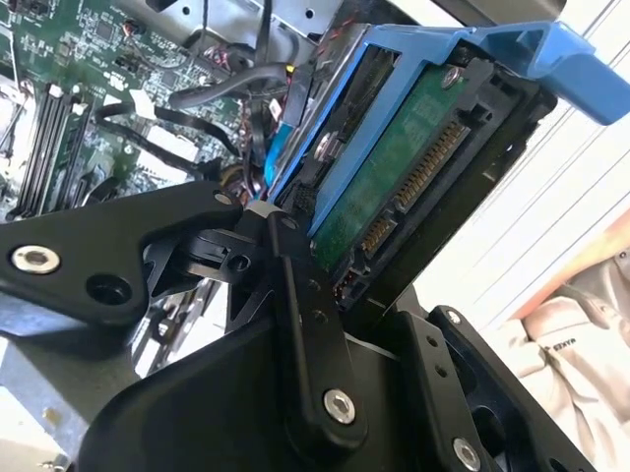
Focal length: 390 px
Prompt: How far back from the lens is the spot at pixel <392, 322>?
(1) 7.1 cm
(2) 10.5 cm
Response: 2

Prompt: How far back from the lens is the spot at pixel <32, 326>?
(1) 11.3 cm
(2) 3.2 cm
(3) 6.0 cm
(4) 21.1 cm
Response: 3

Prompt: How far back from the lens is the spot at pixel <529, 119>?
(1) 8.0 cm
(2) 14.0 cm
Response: 1

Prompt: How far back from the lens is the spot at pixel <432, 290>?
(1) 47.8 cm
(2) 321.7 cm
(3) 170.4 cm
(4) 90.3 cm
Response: 1

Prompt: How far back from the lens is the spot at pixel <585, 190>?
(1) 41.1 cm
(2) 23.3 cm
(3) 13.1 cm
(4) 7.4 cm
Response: 1

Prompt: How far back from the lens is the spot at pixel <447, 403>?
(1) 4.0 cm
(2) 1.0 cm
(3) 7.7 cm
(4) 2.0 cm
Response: 3

